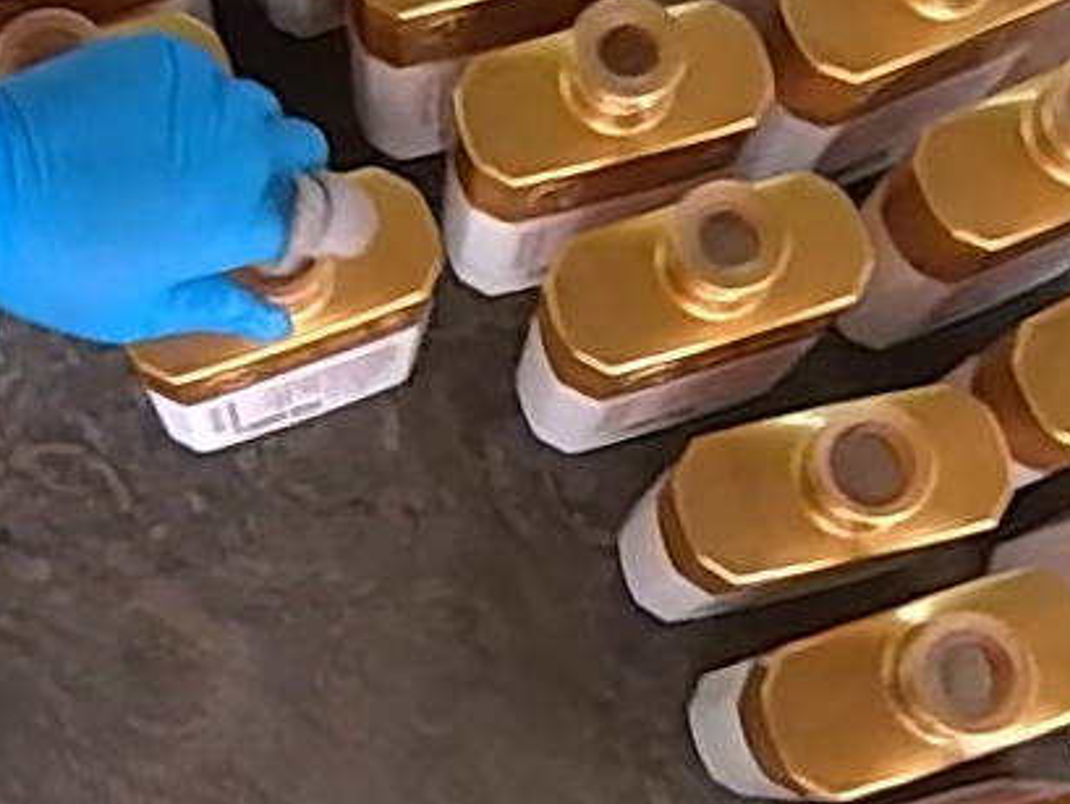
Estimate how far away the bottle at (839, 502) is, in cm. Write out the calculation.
Endpoints: (617, 552), (1009, 450)
Actual size ≈ 14.9 cm
Size in the image = √((1009 - 617)² + (552 - 450)²) = 405 px
Focal length ≈ 1510 px
Depth = focal length × actual size / size in the image = 1510 × 14.9 / 405 = 55.6 cm
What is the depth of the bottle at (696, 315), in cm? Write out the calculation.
Endpoints: (514, 383), (870, 238)
Actual size ≈ 14.5 cm
Size in the image = √((870 - 514)² + (383 - 238)²) = 384 px
Depth = focal length × actual size / size in the image = 1510 × 14.5 / 384 = 57.0 cm
